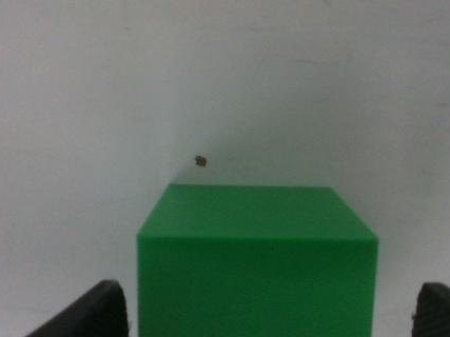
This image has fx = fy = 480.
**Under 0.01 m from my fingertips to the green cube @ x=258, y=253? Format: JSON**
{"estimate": false}

